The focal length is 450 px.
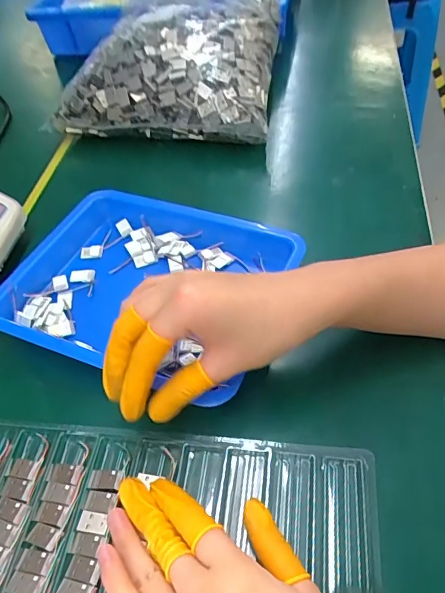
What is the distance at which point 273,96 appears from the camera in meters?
0.576

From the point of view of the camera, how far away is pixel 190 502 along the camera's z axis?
0.235 metres

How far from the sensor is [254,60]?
494mm

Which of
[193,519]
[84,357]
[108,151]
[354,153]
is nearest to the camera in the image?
[193,519]

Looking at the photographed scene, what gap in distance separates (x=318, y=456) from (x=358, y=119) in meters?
0.410

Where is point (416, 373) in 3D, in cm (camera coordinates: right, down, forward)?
(13.7, 5.5, 31.2)

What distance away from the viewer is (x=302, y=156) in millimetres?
503

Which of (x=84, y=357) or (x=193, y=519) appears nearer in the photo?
(x=193, y=519)

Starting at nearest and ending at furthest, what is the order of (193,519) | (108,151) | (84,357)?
(193,519), (84,357), (108,151)

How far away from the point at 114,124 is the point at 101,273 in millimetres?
197

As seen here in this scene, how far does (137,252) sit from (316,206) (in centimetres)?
20.1

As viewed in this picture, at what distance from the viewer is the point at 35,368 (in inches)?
13.25

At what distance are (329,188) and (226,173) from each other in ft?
0.386

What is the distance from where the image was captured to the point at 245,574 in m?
0.198

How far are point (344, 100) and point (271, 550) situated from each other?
51.0 centimetres

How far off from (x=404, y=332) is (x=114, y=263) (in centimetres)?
24.4

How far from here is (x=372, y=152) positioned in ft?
1.588

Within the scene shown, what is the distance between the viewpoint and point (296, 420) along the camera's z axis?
306mm

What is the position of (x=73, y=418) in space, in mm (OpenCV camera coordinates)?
(-103, 85, 308)

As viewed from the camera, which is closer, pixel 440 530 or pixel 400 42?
pixel 440 530

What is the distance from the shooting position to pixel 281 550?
219 millimetres

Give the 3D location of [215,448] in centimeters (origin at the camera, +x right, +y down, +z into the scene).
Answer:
(-0.4, 9.8, 28.0)

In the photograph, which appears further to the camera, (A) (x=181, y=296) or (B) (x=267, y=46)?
(B) (x=267, y=46)
